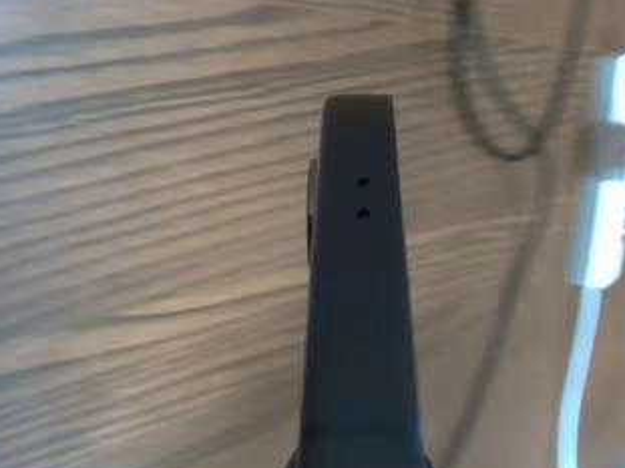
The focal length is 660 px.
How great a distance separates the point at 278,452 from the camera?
0.343 m

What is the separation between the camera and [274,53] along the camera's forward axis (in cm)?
28.9

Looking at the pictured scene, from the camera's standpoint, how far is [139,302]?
0.873 feet

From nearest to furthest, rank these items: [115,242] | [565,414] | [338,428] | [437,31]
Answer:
[338,428], [115,242], [437,31], [565,414]

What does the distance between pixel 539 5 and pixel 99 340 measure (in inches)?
14.37

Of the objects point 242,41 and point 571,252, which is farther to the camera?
point 571,252

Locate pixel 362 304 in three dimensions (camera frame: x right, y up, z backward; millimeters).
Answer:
(6, -9, -80)

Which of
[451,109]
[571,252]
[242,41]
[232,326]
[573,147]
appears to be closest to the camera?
[242,41]

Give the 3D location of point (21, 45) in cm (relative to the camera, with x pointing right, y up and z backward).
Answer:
(-9.2, 6.0, -21.6)

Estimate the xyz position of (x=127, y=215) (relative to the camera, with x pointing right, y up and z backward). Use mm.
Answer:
(-69, 7, -255)

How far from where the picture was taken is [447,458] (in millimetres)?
484

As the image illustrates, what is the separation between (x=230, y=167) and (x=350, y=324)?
21.3 cm

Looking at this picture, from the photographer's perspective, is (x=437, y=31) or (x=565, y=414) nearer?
(x=437, y=31)

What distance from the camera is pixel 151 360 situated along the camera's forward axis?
275 mm

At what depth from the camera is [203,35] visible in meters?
0.262

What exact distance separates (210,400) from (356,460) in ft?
0.814

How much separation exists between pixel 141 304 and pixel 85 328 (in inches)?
0.95

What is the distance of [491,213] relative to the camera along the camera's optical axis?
45.6cm

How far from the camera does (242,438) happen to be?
32.3cm

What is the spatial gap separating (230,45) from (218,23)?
10 millimetres

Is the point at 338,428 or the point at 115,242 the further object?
the point at 115,242

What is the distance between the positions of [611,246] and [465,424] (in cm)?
22.3

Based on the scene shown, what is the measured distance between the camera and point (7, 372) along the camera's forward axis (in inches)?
9.20
